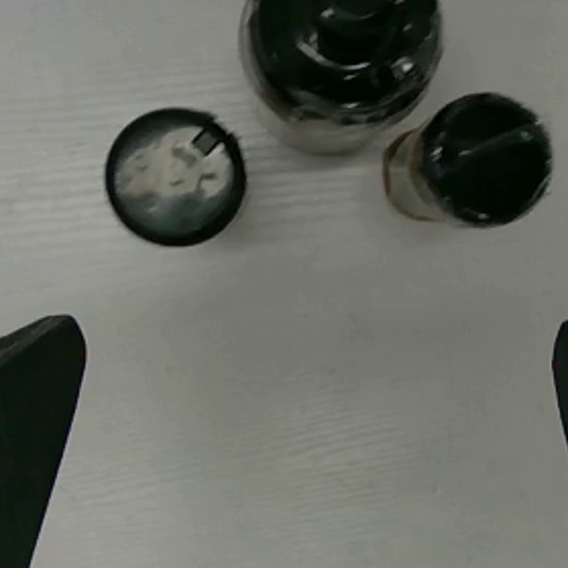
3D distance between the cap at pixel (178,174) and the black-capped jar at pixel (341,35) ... 6.2 cm
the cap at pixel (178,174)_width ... 4.0 cm
